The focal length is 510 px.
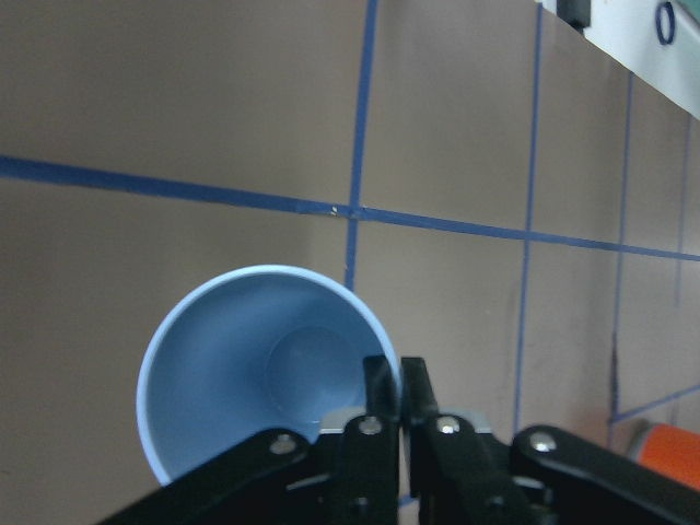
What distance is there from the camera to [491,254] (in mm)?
490

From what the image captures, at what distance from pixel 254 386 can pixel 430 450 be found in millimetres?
139

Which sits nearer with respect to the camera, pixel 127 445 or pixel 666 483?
pixel 666 483

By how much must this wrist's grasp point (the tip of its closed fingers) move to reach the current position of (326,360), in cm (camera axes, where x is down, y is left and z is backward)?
(1.0, 2.7, -9.0)

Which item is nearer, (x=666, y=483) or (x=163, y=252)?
(x=666, y=483)

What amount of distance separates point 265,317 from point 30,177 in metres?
0.138

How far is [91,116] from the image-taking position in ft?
0.847

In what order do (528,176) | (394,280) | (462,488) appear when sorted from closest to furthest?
1. (462,488)
2. (394,280)
3. (528,176)

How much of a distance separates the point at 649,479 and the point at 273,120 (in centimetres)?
28.7

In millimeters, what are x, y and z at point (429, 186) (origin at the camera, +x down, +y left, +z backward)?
(-62, -58, -425)

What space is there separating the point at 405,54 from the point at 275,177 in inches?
6.04

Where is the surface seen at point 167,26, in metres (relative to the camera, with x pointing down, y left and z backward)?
(-0.128, 0.104, -0.279)

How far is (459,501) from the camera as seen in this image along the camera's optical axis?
0.084m

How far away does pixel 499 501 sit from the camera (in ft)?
0.264

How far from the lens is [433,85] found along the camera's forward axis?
0.419 meters

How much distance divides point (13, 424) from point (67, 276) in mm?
76

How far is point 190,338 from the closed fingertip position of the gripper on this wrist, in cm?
7.5

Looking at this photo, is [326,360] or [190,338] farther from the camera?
[326,360]

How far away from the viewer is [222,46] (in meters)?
0.300

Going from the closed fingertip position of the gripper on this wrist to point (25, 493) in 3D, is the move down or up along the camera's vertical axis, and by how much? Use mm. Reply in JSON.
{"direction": "down", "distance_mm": 78}

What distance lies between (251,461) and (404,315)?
1.061 ft

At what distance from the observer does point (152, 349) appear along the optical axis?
0.543ft

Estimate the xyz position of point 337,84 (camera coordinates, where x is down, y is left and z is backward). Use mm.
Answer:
(-123, 15, -357)

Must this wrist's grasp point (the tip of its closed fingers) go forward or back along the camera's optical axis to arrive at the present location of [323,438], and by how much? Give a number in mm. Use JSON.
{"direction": "back", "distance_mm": 50}

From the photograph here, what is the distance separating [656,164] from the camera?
73.6cm

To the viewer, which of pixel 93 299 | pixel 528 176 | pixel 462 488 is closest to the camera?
pixel 462 488

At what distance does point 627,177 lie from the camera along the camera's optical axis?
67.2 cm
